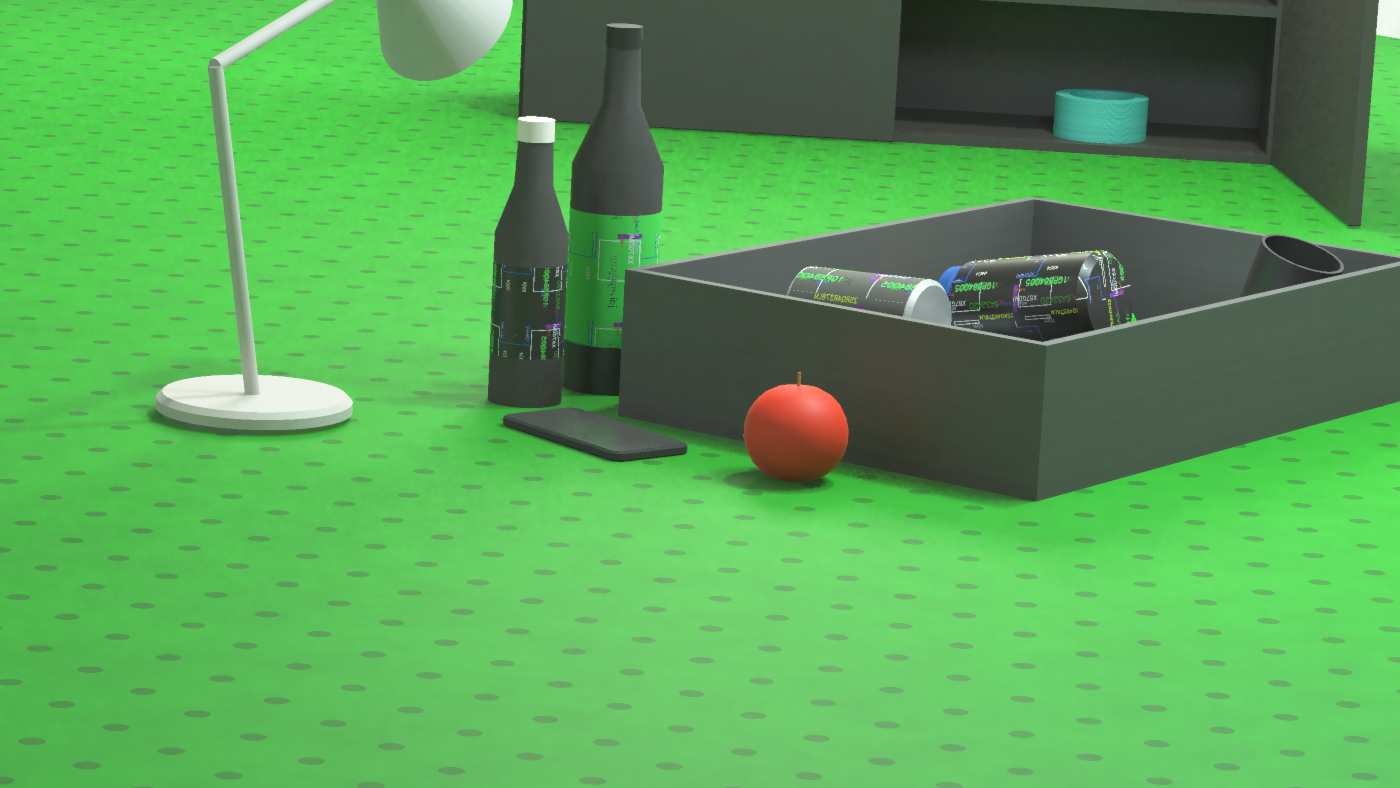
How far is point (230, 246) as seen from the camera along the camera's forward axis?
11.709 ft

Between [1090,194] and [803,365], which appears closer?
[803,365]

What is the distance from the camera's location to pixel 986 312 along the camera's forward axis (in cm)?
367.0

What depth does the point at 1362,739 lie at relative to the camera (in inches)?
112.15

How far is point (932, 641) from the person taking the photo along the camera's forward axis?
3033 mm

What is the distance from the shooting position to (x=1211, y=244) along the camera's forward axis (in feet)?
13.210

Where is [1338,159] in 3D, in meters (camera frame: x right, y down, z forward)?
(0.679, -0.250, 4.883)

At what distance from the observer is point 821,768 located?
272.5 centimetres

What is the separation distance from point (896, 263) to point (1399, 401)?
44.6 centimetres

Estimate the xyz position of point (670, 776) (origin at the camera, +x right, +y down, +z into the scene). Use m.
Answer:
(-0.017, 0.224, 2.692)

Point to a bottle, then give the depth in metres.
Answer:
(529, 279), 3.685 metres

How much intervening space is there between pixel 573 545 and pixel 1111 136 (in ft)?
7.025

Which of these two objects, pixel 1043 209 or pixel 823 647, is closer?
pixel 823 647

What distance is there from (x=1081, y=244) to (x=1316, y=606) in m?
0.971

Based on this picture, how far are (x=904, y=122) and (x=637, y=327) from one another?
1.734 meters

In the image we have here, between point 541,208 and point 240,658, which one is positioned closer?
point 240,658

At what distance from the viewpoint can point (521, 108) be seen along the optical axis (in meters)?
5.300

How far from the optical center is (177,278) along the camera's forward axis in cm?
419.5
